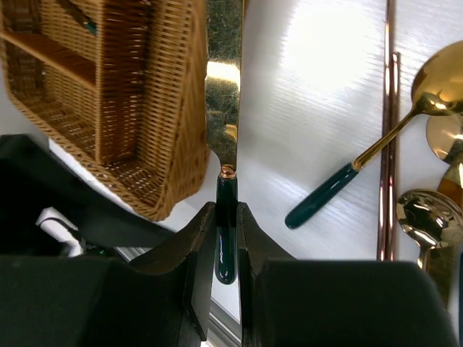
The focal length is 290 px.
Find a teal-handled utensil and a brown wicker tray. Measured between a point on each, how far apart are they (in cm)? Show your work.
Teal-handled utensil: at (226, 14), depth ≈ 9.7 cm
Brown wicker tray: at (116, 95), depth ≈ 30.8 cm
Offset in the image plane ≈ 13.1 cm
Depth offset = 30.8 - 9.7 = 21.1 cm
Straight-line distance = √(offset in the image plane² + depth offset²) = √(13.1² + 21.1²) = 24.8 cm
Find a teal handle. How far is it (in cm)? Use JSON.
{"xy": [301, 213], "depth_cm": 24.5}
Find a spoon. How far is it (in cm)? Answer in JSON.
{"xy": [438, 83], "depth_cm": 16.6}
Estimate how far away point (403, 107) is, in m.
0.185
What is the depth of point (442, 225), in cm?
17.7
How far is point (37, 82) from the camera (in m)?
0.462
